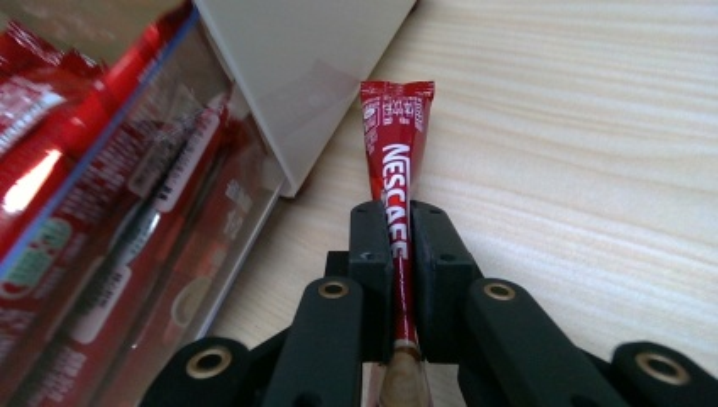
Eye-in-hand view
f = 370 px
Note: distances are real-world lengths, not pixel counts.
Q: Between point (x=138, y=83) and point (x=71, y=63), how far is it? Tell me briefly.
A: About 7 centimeters.
Q: Judging by depth only, is point (x=441, y=92) nearer to the viewer than point (x=557, y=280)? True or false?
A: False.
Q: Camera distance of point (x=253, y=161)? Tell me briefly.
A: Point (x=253, y=161) sits about 10 centimeters away.
Q: Distance from point (x=605, y=90) to point (x=253, y=161)? Tell me briefly.
A: Around 15 centimeters.
